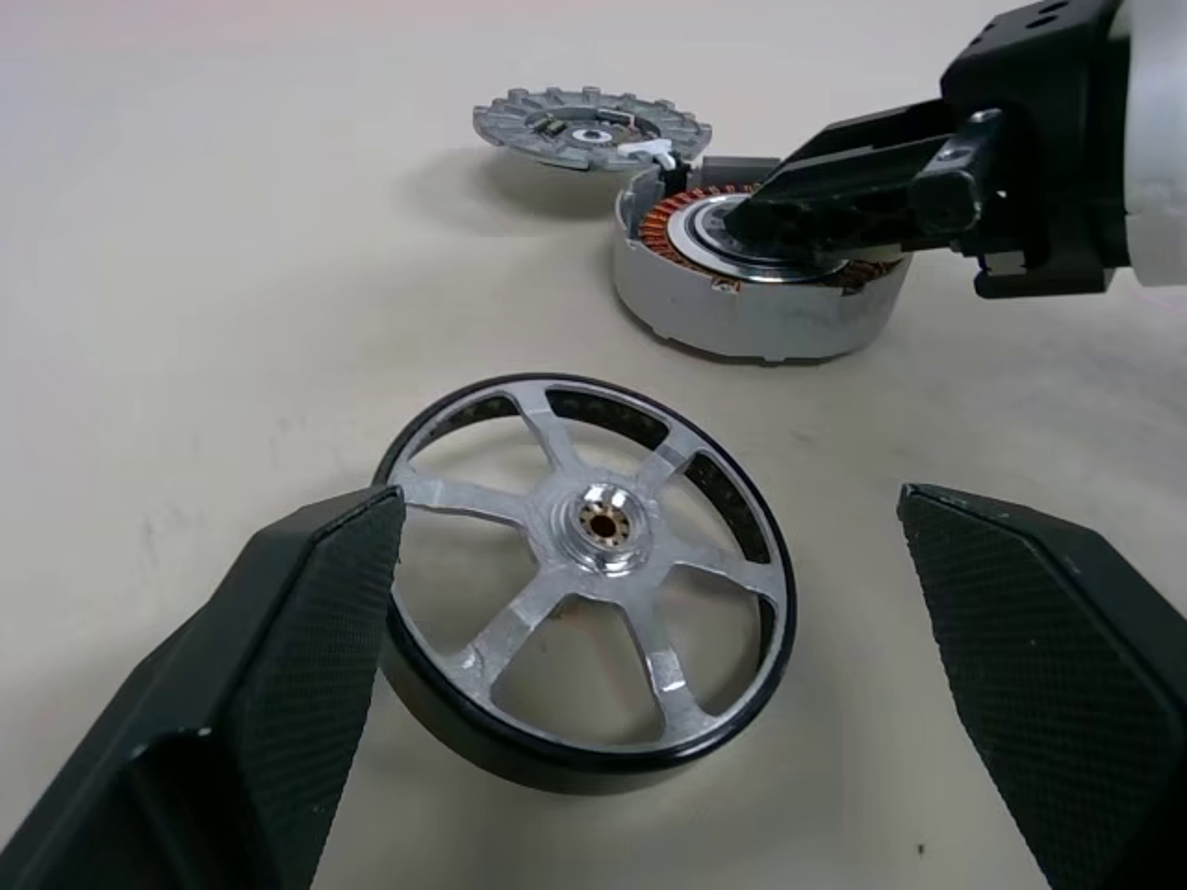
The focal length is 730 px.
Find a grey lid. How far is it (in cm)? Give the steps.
Position in the image: (566, 128)
Edge pixels: (475, 128), (711, 128)
Size in the image = 711 − 475 = 236 px
Actual size ≈ 8.8 cm
Distance from the camera = focal length × actual size / size in the image = 730 × 8.8 / 236 = 27.2 cm
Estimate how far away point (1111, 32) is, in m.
0.135
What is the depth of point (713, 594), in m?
0.147
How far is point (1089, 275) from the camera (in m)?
0.155
